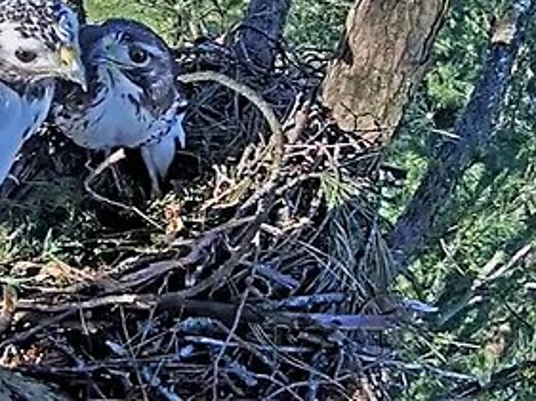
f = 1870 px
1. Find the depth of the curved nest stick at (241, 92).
8.1 ft
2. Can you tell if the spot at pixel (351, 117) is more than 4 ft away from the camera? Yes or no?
yes
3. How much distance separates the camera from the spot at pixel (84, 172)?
8.4 ft
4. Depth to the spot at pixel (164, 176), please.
8.4 ft
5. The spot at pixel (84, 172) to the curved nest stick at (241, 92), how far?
0.8 ft
